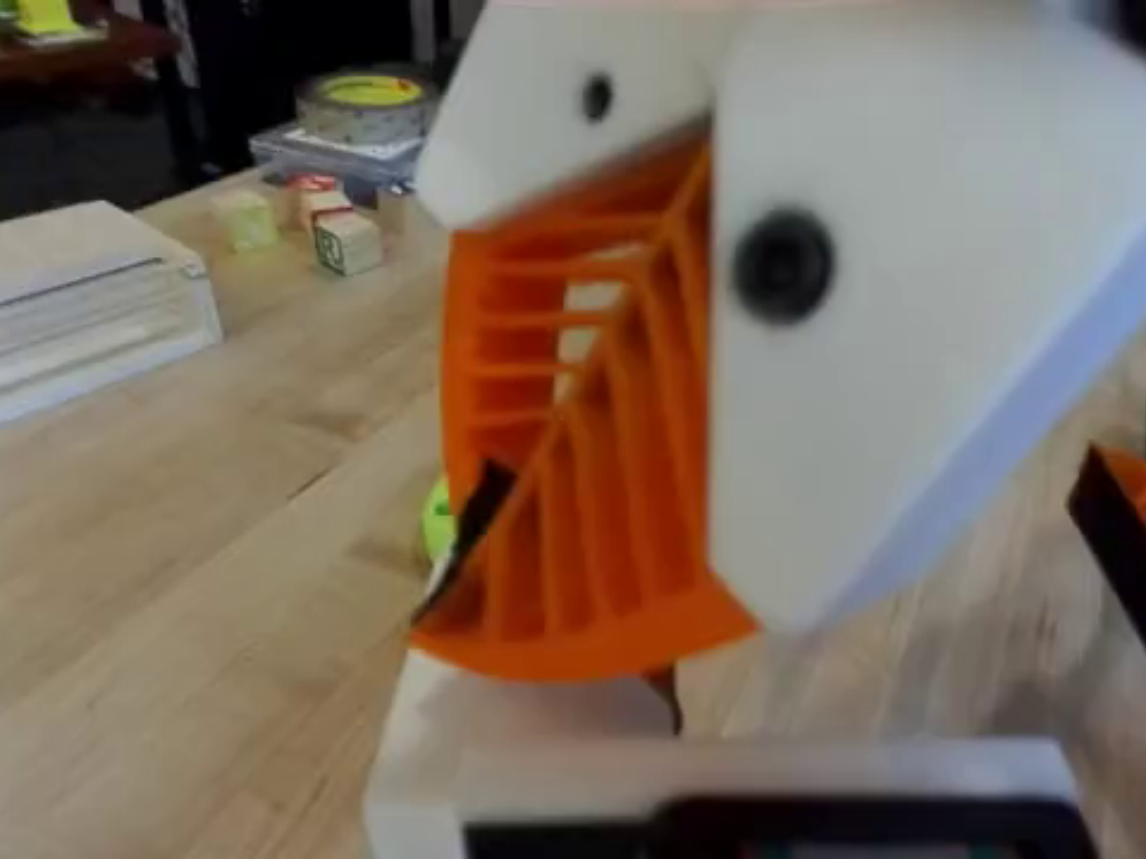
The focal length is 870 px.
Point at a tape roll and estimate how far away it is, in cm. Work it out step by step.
Pixel: (361, 108)
Edges: (297, 108), (426, 108)
Apparent size = 426 - 297 = 129 px
Physical size ≈ 9.7 cm
Depth = focal length * physical size / apparent size = 870 * 9.7 / 129 = 65.4 cm
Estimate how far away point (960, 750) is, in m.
0.103
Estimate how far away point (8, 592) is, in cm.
34.7
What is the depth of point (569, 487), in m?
0.123
